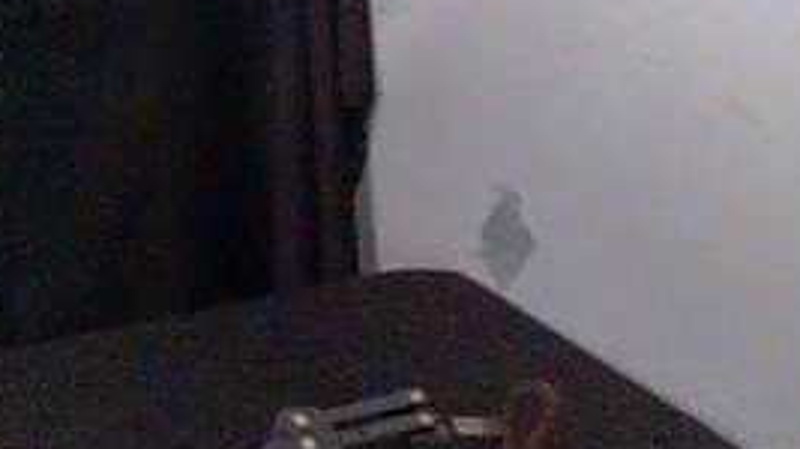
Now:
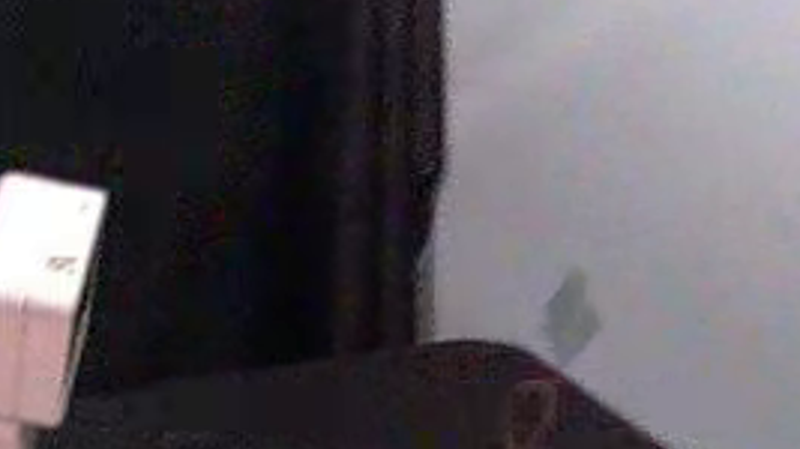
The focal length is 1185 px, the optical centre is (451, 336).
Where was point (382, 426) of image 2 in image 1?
[319, 358]
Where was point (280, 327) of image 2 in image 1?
[217, 269]
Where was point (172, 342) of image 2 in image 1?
[107, 290]
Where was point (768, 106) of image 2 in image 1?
[683, 7]
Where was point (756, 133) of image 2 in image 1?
[673, 35]
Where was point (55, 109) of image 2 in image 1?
out of view
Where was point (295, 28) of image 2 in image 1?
out of view
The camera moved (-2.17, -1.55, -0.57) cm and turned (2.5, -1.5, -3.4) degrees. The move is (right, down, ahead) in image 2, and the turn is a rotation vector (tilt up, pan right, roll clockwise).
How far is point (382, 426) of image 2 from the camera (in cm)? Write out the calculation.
Same point in image 1: (319, 358)
Lens distortion: small
Corrected for the turn = (319, 358) rotated by (-2.5, 1.5, 3.4) degrees = (348, 403)
Shift in x = 348 − 382 = -34 px
Pixels from centre = 348 − 451 = -103 px
Depth = (focal length × move right − pixels from centre × move ahead) / shift = (1185 × (-2.17) − (-103) × (-0.57)) / (-34) = (-2571.45 − 58.71) / (-34) = -2630.16 / (-34) = 77.4 cm
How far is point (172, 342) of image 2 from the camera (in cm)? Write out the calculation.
Same point in image 1: (107, 290)
Lens distortion: small
Corrected for the turn = (107, 290) rotated by (-2.5, 1.5, 3.4) degrees = (143, 323)
Shift in x = 143 − 172 = -29 px
Pixels from centre = 143 − 451 = -308 px
Depth = (focal length × move right − pixels from centre × move ahead) / shift = (1185 × (-2.17) − (-308) × (-0.57)) / (-29) = (-2571.45 − 175.56) / (-29) = -2747.01 / (-29) = 94.7 cm
